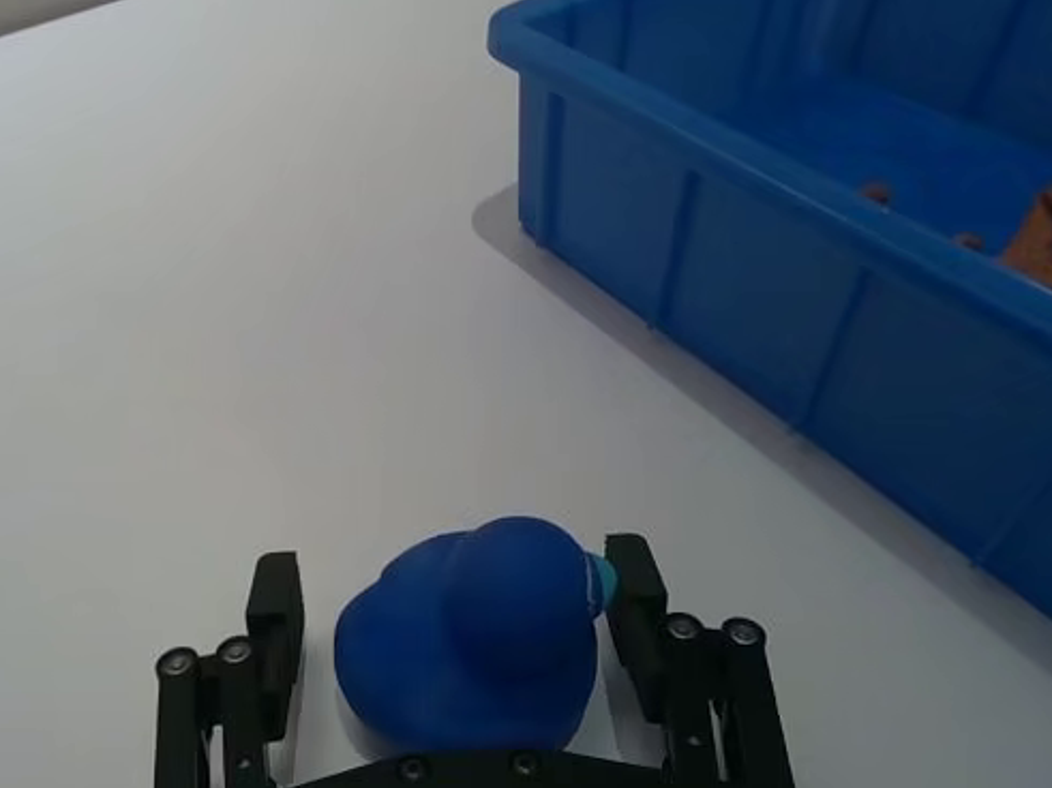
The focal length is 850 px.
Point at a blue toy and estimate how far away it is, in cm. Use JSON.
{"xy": [468, 652], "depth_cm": 14.8}
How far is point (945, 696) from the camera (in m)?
0.165
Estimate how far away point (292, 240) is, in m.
0.279
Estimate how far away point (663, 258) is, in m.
0.222
